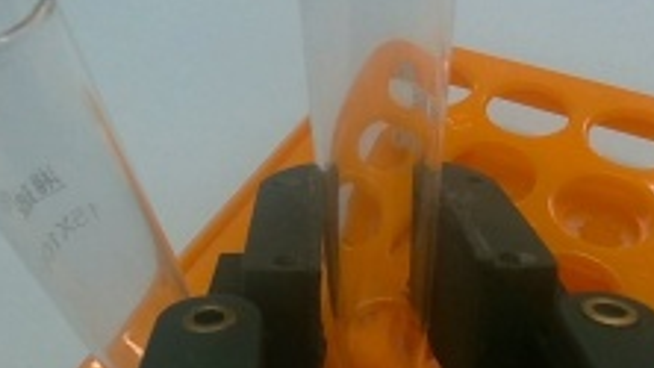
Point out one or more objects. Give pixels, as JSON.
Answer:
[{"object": "upright glass test tube", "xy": [378, 95]}]

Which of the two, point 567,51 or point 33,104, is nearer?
point 33,104

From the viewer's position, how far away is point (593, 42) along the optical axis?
0.241 meters

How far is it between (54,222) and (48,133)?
0.012 m

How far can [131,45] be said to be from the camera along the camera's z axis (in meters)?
0.261

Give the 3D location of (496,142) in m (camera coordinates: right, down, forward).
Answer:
(0.035, -0.008, 0.135)

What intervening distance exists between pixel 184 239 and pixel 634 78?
16.2 cm

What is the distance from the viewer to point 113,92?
0.240 meters

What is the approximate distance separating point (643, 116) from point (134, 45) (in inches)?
7.66

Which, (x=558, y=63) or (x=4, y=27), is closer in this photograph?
(x=4, y=27)

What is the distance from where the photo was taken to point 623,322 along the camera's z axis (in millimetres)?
70

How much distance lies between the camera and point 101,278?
7.7cm

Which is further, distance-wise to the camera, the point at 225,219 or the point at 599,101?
the point at 599,101

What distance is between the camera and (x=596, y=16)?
25.3cm

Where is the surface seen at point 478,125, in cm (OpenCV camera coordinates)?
(3.3, -1.3, 14.0)

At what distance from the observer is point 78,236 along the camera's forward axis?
0.237 feet

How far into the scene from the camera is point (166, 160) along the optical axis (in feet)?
0.694
